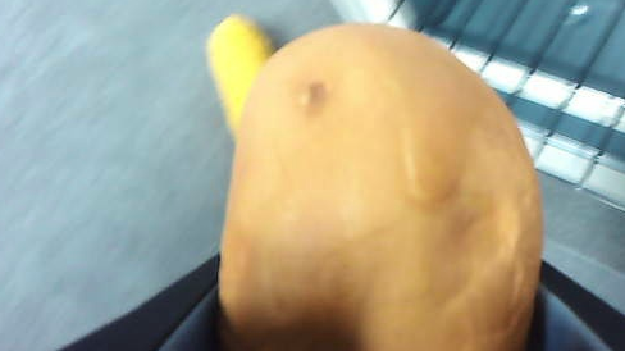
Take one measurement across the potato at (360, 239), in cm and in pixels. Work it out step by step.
True size ≈ 5.5 cm
Opposite edges: (223, 239), (542, 239)
Size in pixels = 542 − 223 = 319 px
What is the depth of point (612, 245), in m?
0.304
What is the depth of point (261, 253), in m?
0.088
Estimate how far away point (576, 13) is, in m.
0.338
